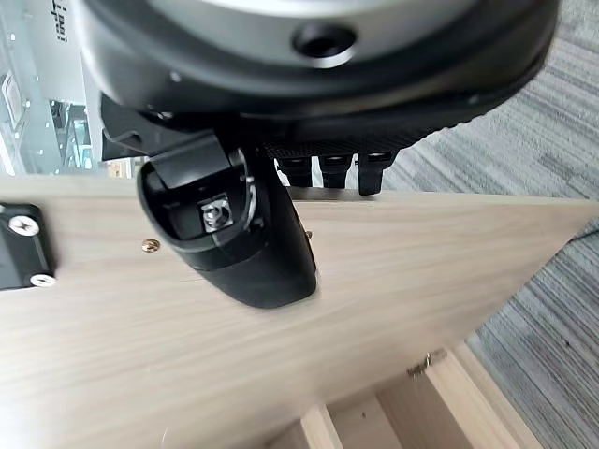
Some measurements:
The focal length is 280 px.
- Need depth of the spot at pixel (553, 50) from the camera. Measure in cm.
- 54.6 centimetres
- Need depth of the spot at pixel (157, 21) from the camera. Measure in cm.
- 4.1 centimetres
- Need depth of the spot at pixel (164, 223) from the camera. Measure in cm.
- 6.7 centimetres
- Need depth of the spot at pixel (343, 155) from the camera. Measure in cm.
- 8.9 centimetres
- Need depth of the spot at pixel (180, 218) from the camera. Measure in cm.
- 6.6 centimetres
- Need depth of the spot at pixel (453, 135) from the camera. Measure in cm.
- 71.8 centimetres
